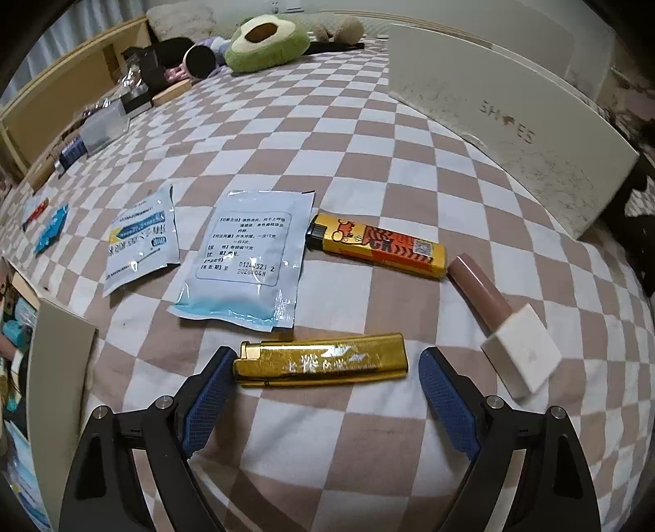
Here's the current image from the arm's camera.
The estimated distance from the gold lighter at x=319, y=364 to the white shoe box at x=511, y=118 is 26 cm.
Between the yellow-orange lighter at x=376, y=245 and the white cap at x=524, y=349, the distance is 10 cm.
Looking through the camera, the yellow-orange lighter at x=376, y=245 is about 13 cm away.
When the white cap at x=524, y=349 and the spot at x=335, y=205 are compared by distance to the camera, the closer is the white cap at x=524, y=349.
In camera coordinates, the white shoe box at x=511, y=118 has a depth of 15 cm.
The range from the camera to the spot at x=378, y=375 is 11 cm.
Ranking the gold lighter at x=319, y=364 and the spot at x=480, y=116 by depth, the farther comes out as the spot at x=480, y=116.
